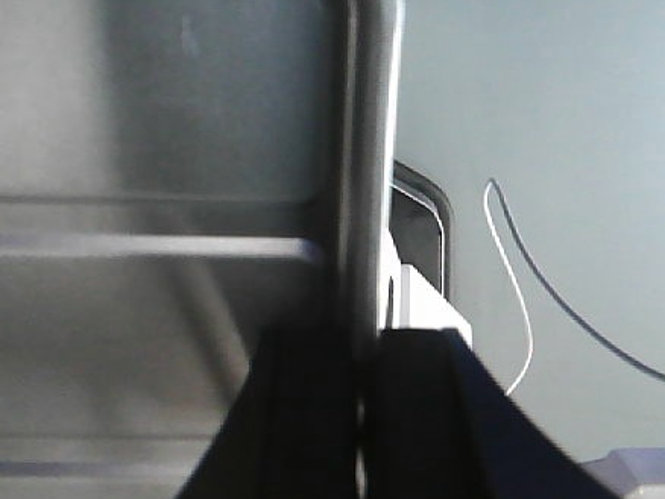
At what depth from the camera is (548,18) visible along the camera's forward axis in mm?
957

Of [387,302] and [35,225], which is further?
[387,302]

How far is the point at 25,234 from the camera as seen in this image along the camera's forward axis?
127 mm

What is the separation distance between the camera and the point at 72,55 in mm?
115

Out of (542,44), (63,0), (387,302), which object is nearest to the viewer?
(63,0)

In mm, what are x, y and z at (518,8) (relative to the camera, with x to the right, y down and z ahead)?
(250, -325, 981)

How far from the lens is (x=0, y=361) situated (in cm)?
13.6

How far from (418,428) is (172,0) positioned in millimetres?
71

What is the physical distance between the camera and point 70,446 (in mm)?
144

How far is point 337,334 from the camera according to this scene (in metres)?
0.114

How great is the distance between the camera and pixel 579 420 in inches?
43.48

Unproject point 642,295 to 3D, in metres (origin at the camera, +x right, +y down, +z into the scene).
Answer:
(0.396, 0.058, 0.964)

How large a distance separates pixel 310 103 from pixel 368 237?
0.076 feet

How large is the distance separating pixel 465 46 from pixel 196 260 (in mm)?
964

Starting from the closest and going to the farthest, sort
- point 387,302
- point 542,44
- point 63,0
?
point 63,0 → point 387,302 → point 542,44

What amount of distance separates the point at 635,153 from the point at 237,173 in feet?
2.955

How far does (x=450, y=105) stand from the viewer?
1097 mm

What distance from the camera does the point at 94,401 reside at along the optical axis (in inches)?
5.47

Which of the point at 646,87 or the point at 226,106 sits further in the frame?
the point at 646,87

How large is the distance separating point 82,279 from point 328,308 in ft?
0.137

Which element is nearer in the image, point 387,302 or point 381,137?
point 381,137

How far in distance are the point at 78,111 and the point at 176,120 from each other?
0.051 feet

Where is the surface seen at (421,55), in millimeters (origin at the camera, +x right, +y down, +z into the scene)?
(137, -302, 1140)
